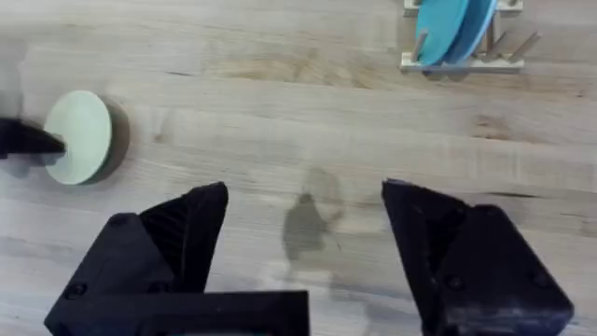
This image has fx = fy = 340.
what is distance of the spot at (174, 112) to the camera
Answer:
16.6 in or so.
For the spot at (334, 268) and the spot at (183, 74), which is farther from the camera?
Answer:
The spot at (183, 74).
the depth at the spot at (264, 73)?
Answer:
Looks like 16.3 in.
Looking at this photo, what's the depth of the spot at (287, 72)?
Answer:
I'd estimate 16.2 in.
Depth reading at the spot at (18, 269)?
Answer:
16.3 in.
